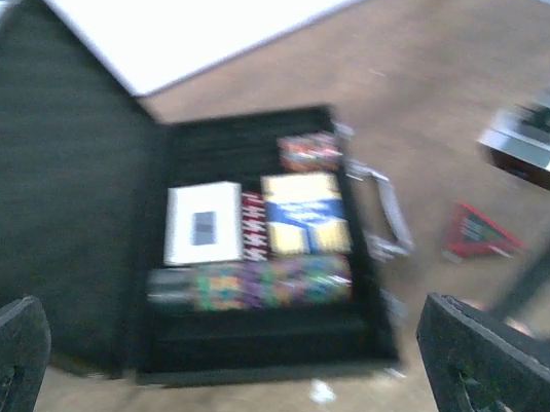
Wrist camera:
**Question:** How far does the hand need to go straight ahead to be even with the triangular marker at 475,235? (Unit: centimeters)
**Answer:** 23.8 centimetres

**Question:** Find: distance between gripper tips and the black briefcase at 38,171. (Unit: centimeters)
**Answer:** 27.4 centimetres

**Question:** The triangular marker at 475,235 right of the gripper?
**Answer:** yes

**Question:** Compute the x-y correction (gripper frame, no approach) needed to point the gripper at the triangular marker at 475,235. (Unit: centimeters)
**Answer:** 22.3 centimetres to the right, then 13.3 centimetres down

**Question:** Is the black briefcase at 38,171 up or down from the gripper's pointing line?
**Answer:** down

